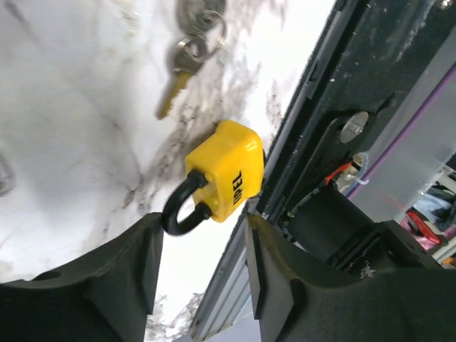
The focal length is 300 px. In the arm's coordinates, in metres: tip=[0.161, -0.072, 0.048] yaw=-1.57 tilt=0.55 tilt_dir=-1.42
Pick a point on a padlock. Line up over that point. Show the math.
Padlock: at (224, 168)
Spot straight below the gripper: (171, 175)
Error right in the image ~ 0.016 m
Error up in the image ~ 0.023 m
Image right, in the arm's axes = (cos(yaw), sin(yaw)) = (cos(-1.57), sin(-1.57)) = (0.001, -1.000)
Image up, in the arm's axes = (-sin(yaw), cos(yaw)) = (1.000, 0.001)
Move = error right * image right + error up * image up = 0.016 * (0.001, -1.000) + 0.023 * (1.000, 0.001) = (0.023, -0.016) m
New position = tip + move = (0.161, -0.072) + (0.023, -0.016) = (0.184, -0.088) m
Distance to move = sqrt(0.023**2 + (-0.016)**2) = 0.028 m
Lined up to begin with (within 0.02 m)? 0.028 >= 0.02, so no
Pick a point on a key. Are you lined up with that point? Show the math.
Key: at (188, 63)
Spot straight below the gripper: (171, 175)
Error right in the image ~ 0.015 m
Error up in the image ~ 0.064 m
Image right, in the arm's axes = (cos(yaw), sin(yaw)) = (cos(-1.57), sin(-1.57)) = (0.001, -1.000)
Image up, in the arm's axes = (-sin(yaw), cos(yaw)) = (1.000, 0.001)
Move = error right * image right + error up * image up = 0.015 * (0.001, -1.000) + 0.064 * (1.000, 0.001) = (0.064, -0.015) m
New position = tip + move = (0.161, -0.072) + (0.064, -0.015) = (0.225, -0.087) m
Distance to move = sqrt(0.064**2 + (-0.015)**2) = 0.066 m
Lined up (within 0.02 m)? 0.066 >= 0.02, so no
